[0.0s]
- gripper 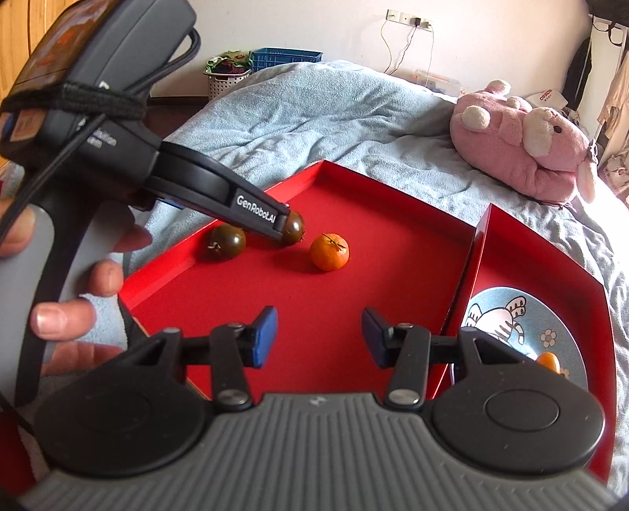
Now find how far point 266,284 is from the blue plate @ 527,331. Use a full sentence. The 3D distance between the blue plate @ 527,331 and point 266,284 comes to 307mm.
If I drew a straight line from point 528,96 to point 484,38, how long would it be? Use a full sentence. The Euclidean distance from point 528,96 to point 484,38 measures 630mm.
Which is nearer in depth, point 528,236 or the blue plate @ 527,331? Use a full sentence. Of point 528,236 and the blue plate @ 527,331, the shallower in depth is the blue plate @ 527,331.
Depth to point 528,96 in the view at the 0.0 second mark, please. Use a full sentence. Along the camera's viewing axis, point 528,96 in the view at the 0.0 second mark is 1751mm out.
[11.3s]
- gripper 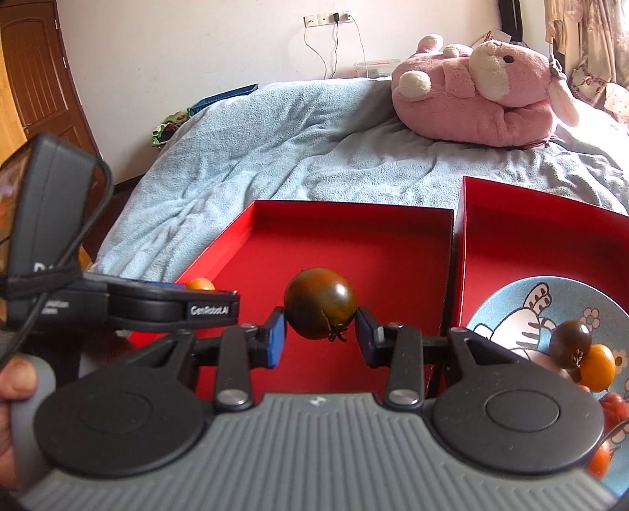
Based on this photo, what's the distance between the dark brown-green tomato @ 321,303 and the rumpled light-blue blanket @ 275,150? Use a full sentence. The estimated distance from the rumpled light-blue blanket @ 275,150 to the dark brown-green tomato @ 321,303 is 473mm.
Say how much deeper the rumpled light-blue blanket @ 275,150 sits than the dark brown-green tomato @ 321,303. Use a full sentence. In this image, the rumpled light-blue blanket @ 275,150 is behind the dark brown-green tomato @ 321,303 by roughly 416mm.
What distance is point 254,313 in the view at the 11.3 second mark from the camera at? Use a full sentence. In camera coordinates, point 254,313 in the view at the 11.3 second mark has a depth of 262mm.
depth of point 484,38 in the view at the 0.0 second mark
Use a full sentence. The camera sees point 484,38 in the view at the 0.0 second mark at a depth of 1536mm.
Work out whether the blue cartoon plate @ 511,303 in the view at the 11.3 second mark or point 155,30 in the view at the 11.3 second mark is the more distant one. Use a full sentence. When the blue cartoon plate @ 511,303 in the view at the 11.3 second mark and point 155,30 in the view at the 11.3 second mark are compared by camera distance, the farther is point 155,30 in the view at the 11.3 second mark.
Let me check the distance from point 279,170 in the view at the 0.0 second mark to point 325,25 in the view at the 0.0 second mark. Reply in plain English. Straight-line distance, point 279,170 in the view at the 0.0 second mark to point 325,25 in the view at the 0.0 second mark: 1929mm.
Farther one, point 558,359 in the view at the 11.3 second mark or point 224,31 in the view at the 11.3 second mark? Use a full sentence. When point 558,359 in the view at the 11.3 second mark and point 224,31 in the view at the 11.3 second mark are compared by camera distance, the farther is point 224,31 in the view at the 11.3 second mark.
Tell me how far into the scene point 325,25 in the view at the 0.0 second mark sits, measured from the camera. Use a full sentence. By my estimate, point 325,25 in the view at the 0.0 second mark is 1699mm from the camera.
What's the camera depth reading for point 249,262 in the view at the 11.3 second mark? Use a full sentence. The camera sees point 249,262 in the view at the 11.3 second mark at a depth of 322mm.
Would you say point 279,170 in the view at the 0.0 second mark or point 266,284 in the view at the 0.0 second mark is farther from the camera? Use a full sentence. Between point 279,170 in the view at the 0.0 second mark and point 266,284 in the view at the 0.0 second mark, the object deeper in the scene is point 279,170 in the view at the 0.0 second mark.
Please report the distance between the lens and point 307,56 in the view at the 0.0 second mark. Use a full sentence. From where the picture was taken, point 307,56 in the view at the 0.0 second mark is about 1687mm away.
